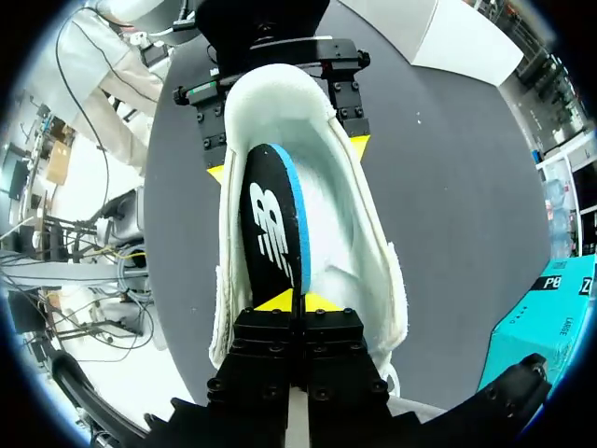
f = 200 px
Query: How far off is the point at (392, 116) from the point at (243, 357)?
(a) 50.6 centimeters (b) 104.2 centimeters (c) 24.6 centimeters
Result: (c)
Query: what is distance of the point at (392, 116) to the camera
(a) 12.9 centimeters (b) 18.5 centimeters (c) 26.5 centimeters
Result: (b)
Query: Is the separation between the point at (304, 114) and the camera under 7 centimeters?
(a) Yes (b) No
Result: (b)
